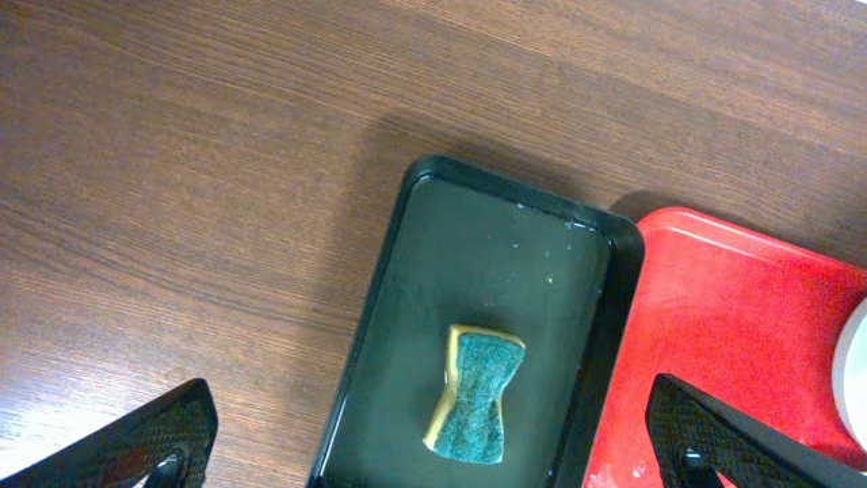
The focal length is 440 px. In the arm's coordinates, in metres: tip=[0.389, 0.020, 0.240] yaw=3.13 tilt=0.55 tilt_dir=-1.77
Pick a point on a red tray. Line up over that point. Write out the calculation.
Red tray: pixel (745, 304)
Going straight down, the gripper lands at: (397, 315)
Gap right in the image ≈ 0.299 m
Gap up in the image ≈ 0.007 m
Image right, in the arm's axes = (cos(yaw), sin(yaw)) = (cos(3.13), sin(3.13)) = (-1.000, 0.012)
Image up, in the arm's axes = (-sin(yaw), cos(yaw)) = (-0.012, -1.000)
Move = gap right × image right + gap up × image up = 0.299 × (-1.000, 0.012) + 0.007 × (-0.012, -1.000) = (-0.299, -0.003) m
Target = tip + move = (0.389, 0.020) + (-0.299, -0.003) = (0.090, 0.017) m
Length of the move = √((-0.299)² + (-0.003)²) = 0.299 m
Lined up before the move (within 0.02 m)? 0.299 ≥ 0.02, so no
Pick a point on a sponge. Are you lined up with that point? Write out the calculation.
Sponge: pixel (485, 351)
Going straight down, the gripper lands at: (397, 315)
Gap right in the image ≈ 0.063 m
Gap up in the image ≈ -0.024 m
Image right, in the arm's axes = (cos(yaw), sin(yaw)) = (cos(3.13), sin(3.13)) = (-1.000, 0.012)
Image up, in the arm's axes = (-sin(yaw), cos(yaw)) = (-0.012, -1.000)
Move = gap right × image right + gap up × image up = 0.063 × (-1.000, 0.012) + (-0.024) × (-0.012, -1.000) = (-0.063, 0.025) m
Target = tip + move = (0.389, 0.020) + (-0.063, 0.025) = (0.326, 0.045) m
Length of the move = √((-0.063)² + 0.025²) = 0.068 m
Lined up (within 0.02 m)? 0.068 ≥ 0.02, so no
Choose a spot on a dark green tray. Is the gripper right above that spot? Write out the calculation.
Dark green tray: pixel (507, 258)
Going straight down, the gripper lands at: (397, 315)
Gap right in the image ≈ 0.086 m
Gap up in the image ≈ 0.044 m
Image right, in the arm's axes = (cos(yaw), sin(yaw)) = (cos(3.13), sin(3.13)) = (-1.000, 0.012)
Image up, in the arm's axes = (-sin(yaw), cos(yaw)) = (-0.012, -1.000)
Move = gap right × image right + gap up × image up = 0.086 × (-1.000, 0.012) + 0.044 × (-0.012, -1.000) = (-0.087, -0.043) m
Target = tip + move = (0.389, 0.020) + (-0.087, -0.043) = (0.302, -0.023) m
Length of the move = √((-0.087)² + (-0.043)²) = 0.097 m
Lined up (within 0.02 m)? 0.097 ≥ 0.02, so no
